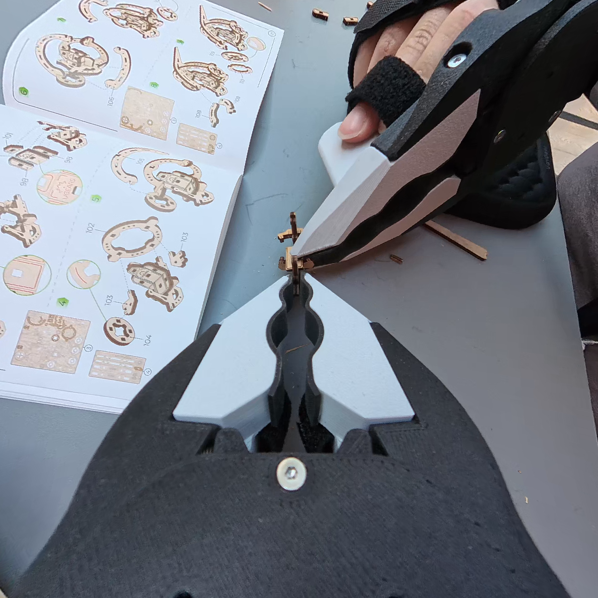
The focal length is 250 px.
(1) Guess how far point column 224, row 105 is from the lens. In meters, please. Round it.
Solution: 0.17 m
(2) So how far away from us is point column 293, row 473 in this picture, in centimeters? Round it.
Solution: 5 cm
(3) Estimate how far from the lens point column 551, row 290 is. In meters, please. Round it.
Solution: 0.20 m
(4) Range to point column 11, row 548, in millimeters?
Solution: 105 mm
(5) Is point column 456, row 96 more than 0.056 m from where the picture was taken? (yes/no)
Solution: yes
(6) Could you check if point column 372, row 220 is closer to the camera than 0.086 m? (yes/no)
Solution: no
